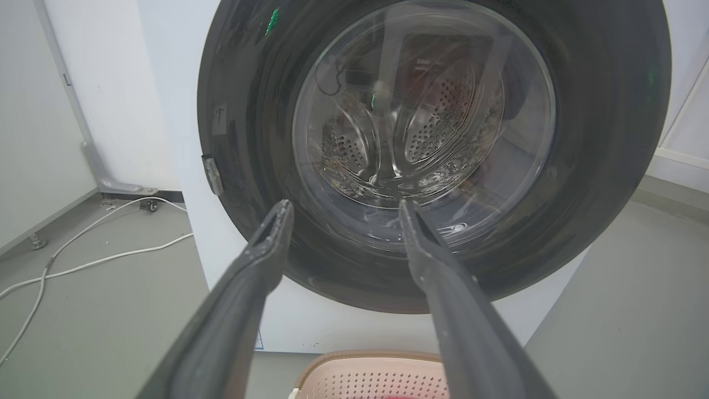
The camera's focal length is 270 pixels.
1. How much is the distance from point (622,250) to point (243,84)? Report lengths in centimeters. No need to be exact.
124 cm
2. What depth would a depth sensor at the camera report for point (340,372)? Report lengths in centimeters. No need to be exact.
44 cm
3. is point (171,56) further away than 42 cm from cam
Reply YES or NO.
NO
